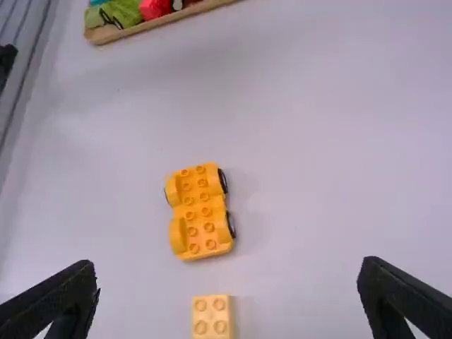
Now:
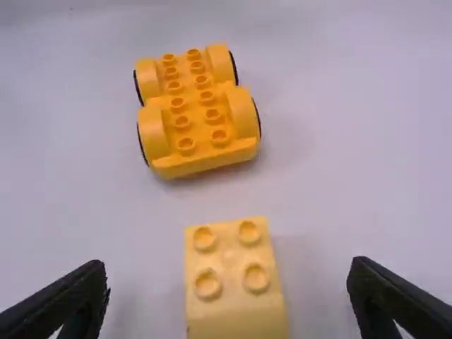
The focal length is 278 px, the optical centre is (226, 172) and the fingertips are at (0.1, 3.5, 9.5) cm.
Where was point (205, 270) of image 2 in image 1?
[199, 320]
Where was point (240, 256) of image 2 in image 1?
[215, 314]
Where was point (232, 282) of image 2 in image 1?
[210, 327]
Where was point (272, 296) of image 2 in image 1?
[226, 334]
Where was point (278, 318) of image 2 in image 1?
out of view
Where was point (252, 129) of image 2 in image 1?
[228, 239]
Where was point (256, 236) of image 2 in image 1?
[221, 305]
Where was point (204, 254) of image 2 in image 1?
[200, 311]
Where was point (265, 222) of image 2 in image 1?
[226, 298]
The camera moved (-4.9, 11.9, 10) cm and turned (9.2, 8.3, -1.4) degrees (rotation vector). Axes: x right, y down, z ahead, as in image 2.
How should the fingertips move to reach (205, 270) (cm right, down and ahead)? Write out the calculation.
Same point in image 1: (199, 320)
Lens distortion: small
Without the rotation = (199, 320) rotated by (-9.2, -8.3, 1.4) degrees = (147, 387)
Parallax in y = 387 - 270 = 117 px
Pixels from centre = 387 - 172 = 215 px
Depth = (focal length · move down - pixels from centre · move ahead) / parallax = (278 · 11.9 - 215 · 10) / 117 = (3308.2 - 2150) / 117 = 1158.2 / 117 = 9.9 cm
Right of the camera = (x - centre x) · depth / focal length = (205 - 226) · 9.9 / 278 = -0.7 cm
Down from the camera = (y - centre y) · depth / focal length = (270 - 172) · 9.9 / 278 = 3.5 cm
From the fingertips = (right, down, depth) - fingertips = (-0.7, 3.5, 9.9) - (0.1, 3.5, 9.5) = (-0.8, 0.0, 0.4) cm
Between the fingers? yes
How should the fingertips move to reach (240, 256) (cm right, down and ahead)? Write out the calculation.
Same point in image 1: (215, 314)
Lens distortion: small
Without the rotation = (215, 314) rotated by (-9.2, -8.3, 1.4) degrees = (166, 378)
Parallax in y = 378 - 256 = 122 px
Pixels from centre = 378 - 172 = 206 px
Depth = (focal length · move down - pixels from centre · move ahead) / parallax = (278 · 11.9 - 206 · 10) / 122 = (3308.2 - 2060) / 122 = 1248.2 / 122 = 10.2 cm
Right of the camera = (x - centre x) · depth / focal length = (240 - 226) · 10.2 / 278 = 0.5 cm
Down from the camera = (y - centre y) · depth / focal length = (256 - 172) · 10.2 / 278 = 3.1 cm
From the fingertips = (right, down, depth) - fingertips = (0.5, 3.1, 10.2) - (0.1, 3.5, 9.5) = (0.4, -0.4, 0.7) cm
Between the fingers? maybe
